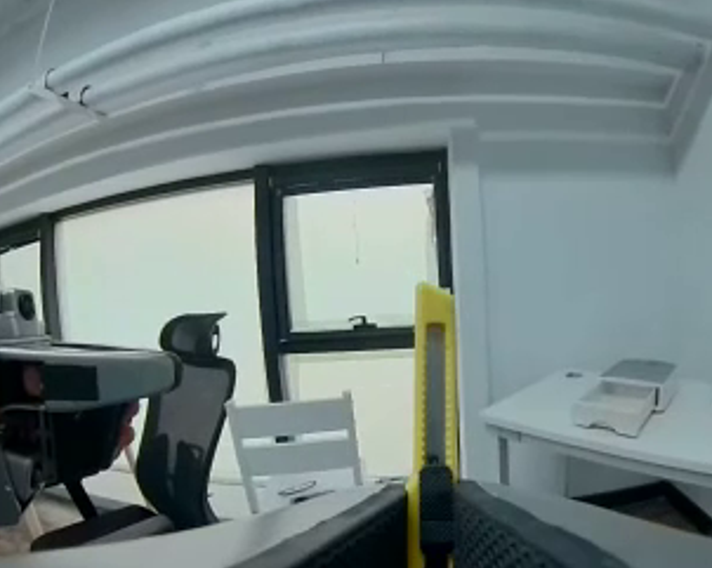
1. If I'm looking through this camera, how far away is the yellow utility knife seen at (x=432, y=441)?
Around 102 millimetres.
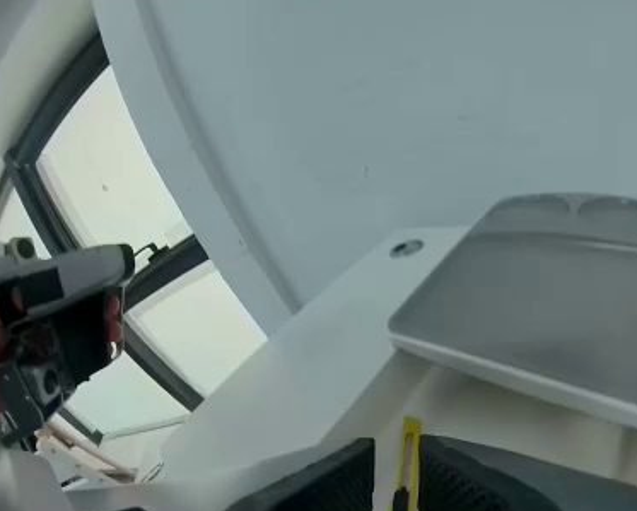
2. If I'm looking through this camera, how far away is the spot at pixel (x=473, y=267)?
Around 191 millimetres.
